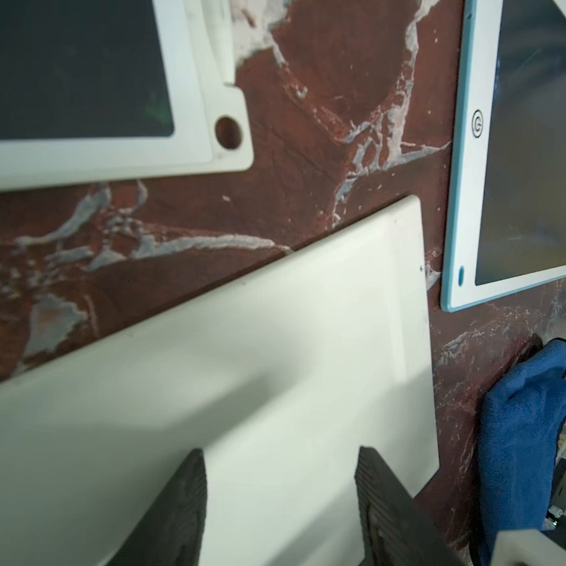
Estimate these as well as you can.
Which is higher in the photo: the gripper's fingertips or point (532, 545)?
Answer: The gripper's fingertips are higher in the photo.
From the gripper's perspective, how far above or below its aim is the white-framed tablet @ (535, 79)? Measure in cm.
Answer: It's 10.5 cm up.
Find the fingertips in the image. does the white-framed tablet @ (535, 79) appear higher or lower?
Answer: The white-framed tablet @ (535, 79) is higher in the image.
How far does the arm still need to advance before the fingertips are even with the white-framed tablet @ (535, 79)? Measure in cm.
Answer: 17.4 cm or so.
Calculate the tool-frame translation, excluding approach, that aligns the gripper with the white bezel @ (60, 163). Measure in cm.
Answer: It's 4.6 cm left and 7.9 cm up in the gripper's frame.
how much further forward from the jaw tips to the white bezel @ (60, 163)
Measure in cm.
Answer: Looks like 0.8 cm.
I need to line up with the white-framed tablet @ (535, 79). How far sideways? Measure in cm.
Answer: That's 16.3 cm right.
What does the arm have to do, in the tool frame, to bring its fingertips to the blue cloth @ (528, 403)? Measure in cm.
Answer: In gripper coordinates, the offset from the fingertips to the blue cloth @ (528, 403) is 18.4 cm right, 9.5 cm down and 11.0 cm forward.
